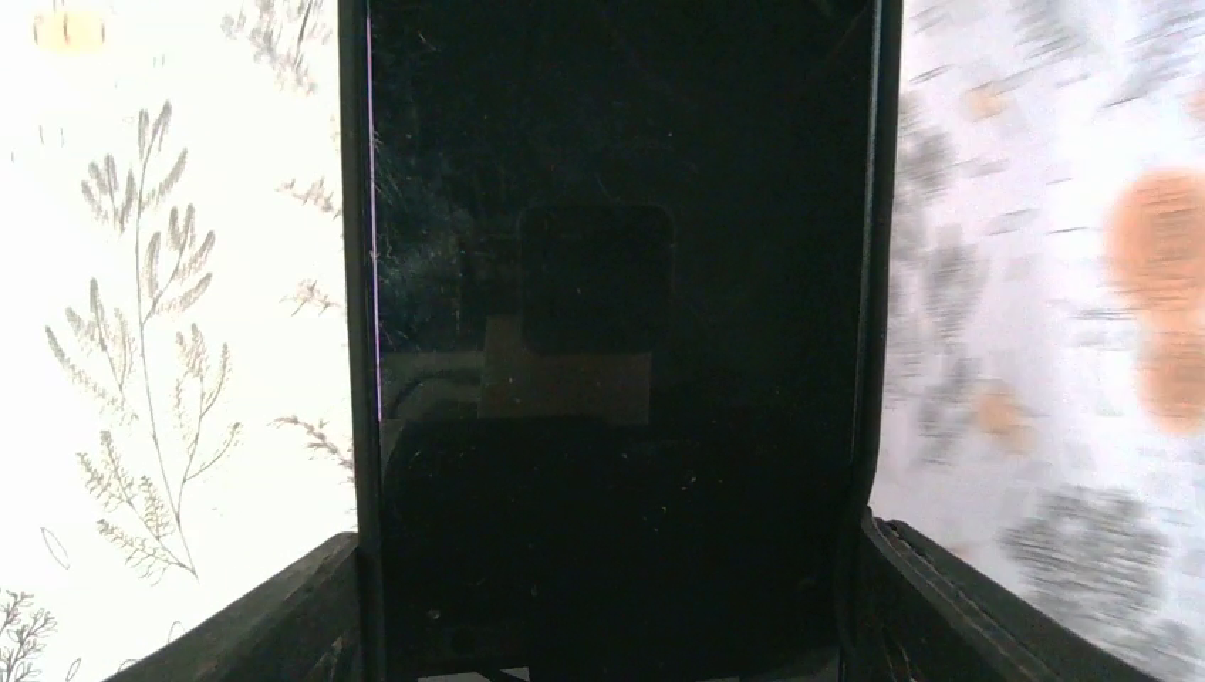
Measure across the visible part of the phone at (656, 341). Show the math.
Physical size: about 7.2 cm
Edges: (353, 341), (860, 341)
Size in the image = 860 - 353 = 507 px
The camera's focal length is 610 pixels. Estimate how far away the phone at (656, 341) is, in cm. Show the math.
Depth = focal length * physical size / size in the image = 610 * 7.2 / 507 = 8.7 cm
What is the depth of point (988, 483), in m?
0.178
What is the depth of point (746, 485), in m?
0.091
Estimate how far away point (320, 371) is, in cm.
14.2
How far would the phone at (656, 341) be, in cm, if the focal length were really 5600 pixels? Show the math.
Depth = focal length * physical size / size in the image = 5600 * 7.2 / 507 = 79.5 cm
